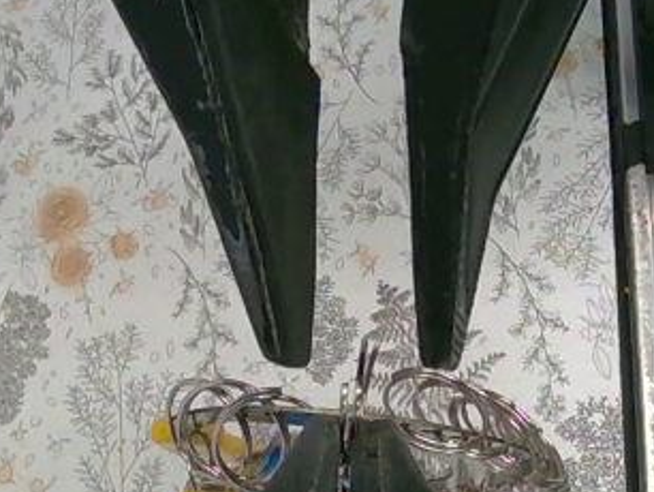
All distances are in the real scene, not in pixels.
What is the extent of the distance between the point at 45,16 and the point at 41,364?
279 millimetres

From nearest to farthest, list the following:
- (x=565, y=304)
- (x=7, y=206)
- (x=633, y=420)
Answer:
(x=633, y=420) < (x=565, y=304) < (x=7, y=206)

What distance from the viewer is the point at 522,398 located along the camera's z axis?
47.3 cm

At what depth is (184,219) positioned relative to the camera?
56.5cm

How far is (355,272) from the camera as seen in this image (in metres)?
0.53

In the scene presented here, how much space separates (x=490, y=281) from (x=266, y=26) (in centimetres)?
39.3

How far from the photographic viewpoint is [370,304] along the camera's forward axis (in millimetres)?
515

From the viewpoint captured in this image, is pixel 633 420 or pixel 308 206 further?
pixel 633 420

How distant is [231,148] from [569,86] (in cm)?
46.9

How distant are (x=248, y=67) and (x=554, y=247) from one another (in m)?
0.41

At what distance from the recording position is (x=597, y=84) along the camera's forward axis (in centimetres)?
54.4

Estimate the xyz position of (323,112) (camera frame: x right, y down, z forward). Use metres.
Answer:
(-0.002, -0.089, 0.578)

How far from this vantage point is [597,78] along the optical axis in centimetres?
54.6

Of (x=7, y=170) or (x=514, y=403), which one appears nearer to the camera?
(x=514, y=403)

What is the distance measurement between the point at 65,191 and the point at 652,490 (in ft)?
1.41

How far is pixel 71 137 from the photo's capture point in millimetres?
610

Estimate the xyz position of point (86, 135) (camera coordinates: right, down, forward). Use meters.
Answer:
(-0.170, -0.077, 0.609)

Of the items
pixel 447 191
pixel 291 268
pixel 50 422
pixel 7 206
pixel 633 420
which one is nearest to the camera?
pixel 447 191

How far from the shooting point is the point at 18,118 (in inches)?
24.69

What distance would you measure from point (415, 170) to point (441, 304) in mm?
22

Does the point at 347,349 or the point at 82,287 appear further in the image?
the point at 82,287

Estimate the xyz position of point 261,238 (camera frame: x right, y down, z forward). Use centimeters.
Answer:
(-1.0, -0.1, 12.7)

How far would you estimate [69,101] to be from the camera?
0.62 m
